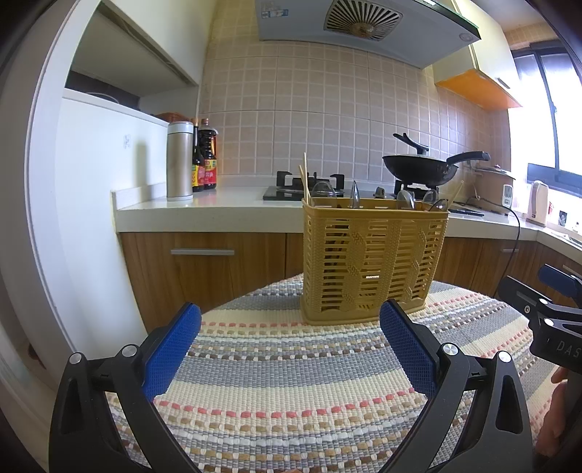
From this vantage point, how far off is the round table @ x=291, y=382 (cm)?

18.1 cm from the camera.

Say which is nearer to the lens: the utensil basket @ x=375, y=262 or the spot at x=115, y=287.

The utensil basket @ x=375, y=262 is the nearer one.

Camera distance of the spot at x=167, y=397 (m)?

The spot at x=167, y=397 sits about 0.146 m away.

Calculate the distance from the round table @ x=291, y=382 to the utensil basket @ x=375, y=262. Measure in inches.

Just about 6.1 in.

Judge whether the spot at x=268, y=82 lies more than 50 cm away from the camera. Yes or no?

yes

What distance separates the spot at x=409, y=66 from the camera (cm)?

About 79.6 cm.

